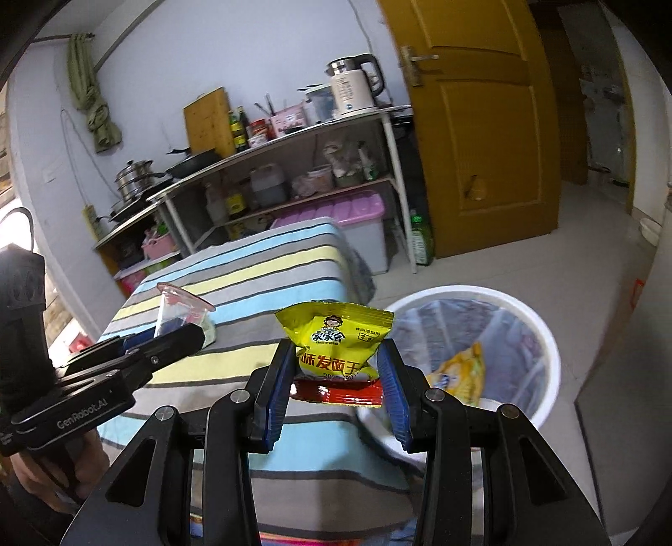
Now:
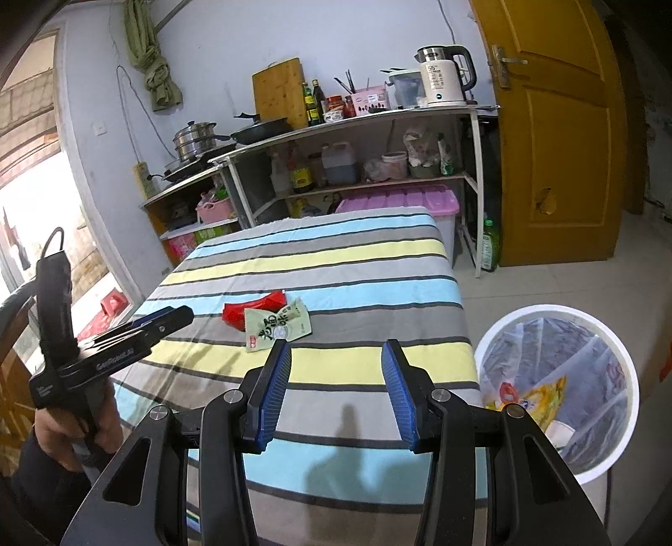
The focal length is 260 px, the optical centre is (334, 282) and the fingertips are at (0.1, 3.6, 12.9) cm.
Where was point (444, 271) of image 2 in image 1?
[329, 273]
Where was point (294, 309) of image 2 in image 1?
[204, 324]
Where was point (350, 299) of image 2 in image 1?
[246, 310]
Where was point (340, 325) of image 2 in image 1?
[236, 331]
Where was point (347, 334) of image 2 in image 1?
[240, 338]
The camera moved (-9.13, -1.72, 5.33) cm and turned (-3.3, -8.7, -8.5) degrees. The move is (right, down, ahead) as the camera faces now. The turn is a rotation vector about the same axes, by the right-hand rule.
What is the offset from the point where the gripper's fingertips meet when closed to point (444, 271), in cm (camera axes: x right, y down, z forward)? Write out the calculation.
In image 1: (329, 273)
Lens distortion: too large to triangulate
Estimated depth ≈ 31.5 cm
Right of the camera ≈ 14.3 cm
Down from the camera ≈ -1.5 cm
Offset = (right, down, depth) - fingertips = (14.3, -1.5, 31.5) - (0.1, 3.6, 12.9) = (14.2, -5.1, 18.6) cm
Is that point where the fingertips would close? no
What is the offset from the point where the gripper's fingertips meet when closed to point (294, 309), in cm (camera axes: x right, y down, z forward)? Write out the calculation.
In image 1: (204, 324)
Lens distortion: too large to triangulate
Estimated depth ≈ 30.5 cm
Right of the camera = (x - centre x) · depth / focal length = (294 - 334) · 30.5 / 260 = -4.7 cm
Down from the camera = (y - centre y) · depth / focal length = (309 - 282) · 30.5 / 260 = 3.2 cm
Offset = (right, down, depth) - fingertips = (-4.7, 3.2, 30.5) - (0.1, 3.6, 12.9) = (-4.8, -0.4, 17.6) cm
Is that point where the fingertips would close? no
